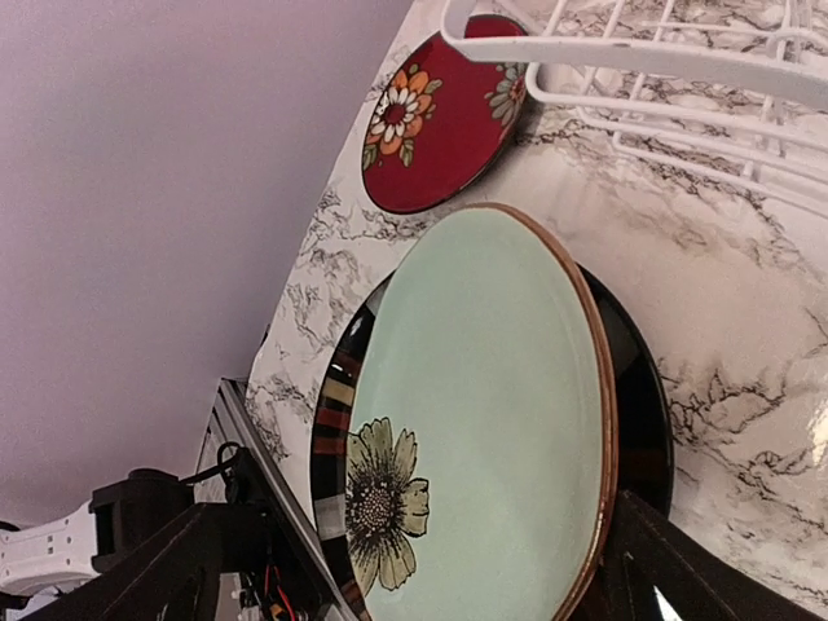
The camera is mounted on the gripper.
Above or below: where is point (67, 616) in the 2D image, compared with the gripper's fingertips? below
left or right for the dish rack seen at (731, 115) right
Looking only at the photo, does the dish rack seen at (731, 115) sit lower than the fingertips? no
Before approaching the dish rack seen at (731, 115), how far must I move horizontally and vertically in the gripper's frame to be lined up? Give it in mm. right 146, up 99
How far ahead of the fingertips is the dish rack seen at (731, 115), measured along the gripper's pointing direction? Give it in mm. 109
